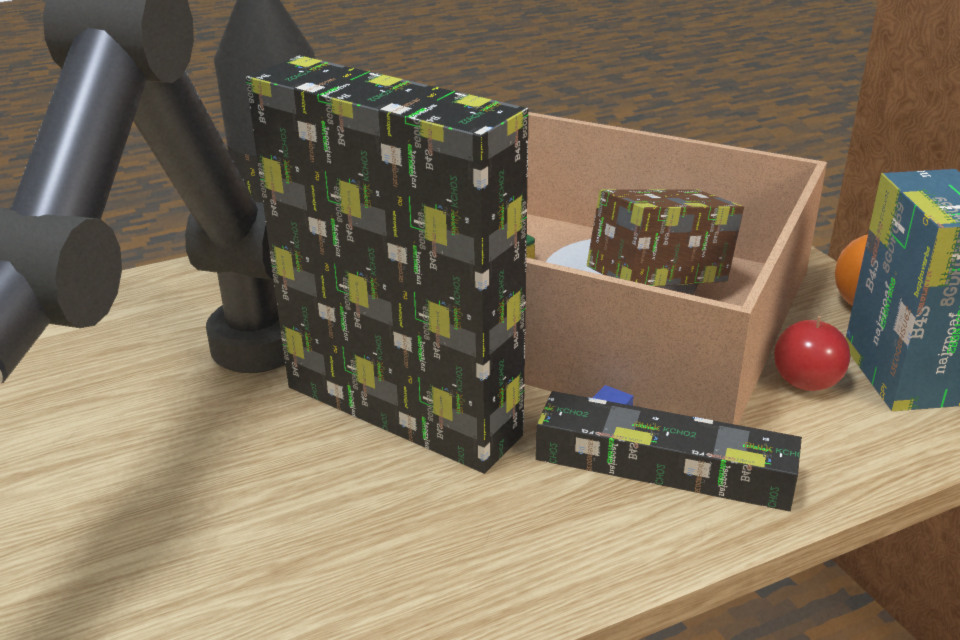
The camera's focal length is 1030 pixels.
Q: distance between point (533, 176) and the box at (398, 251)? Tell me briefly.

The Euclidean distance from point (533, 176) to the box at (398, 251) measures 16.8 inches.

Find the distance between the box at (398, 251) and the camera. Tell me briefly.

The estimated depth of the box at (398, 251) from the camera is 28.6 inches.

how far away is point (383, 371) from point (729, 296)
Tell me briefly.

A straight line from point (729, 296) to point (383, 371) would be 15.0 inches long.

